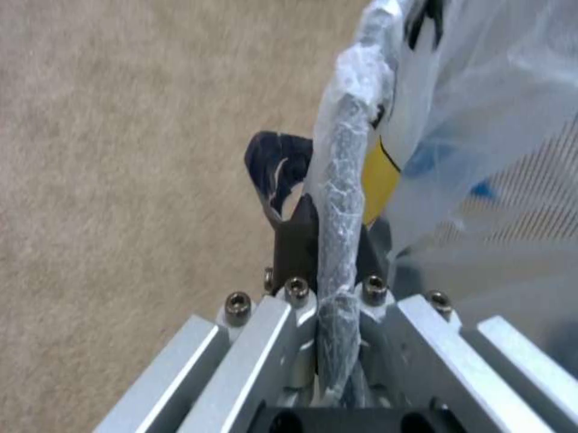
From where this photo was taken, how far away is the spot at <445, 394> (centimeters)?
7.0
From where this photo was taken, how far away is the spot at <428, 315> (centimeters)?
8.3
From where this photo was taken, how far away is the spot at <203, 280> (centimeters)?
41.3
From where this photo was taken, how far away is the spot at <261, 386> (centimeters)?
7.3
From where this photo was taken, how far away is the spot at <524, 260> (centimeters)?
19.9
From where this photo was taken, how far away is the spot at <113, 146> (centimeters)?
45.5
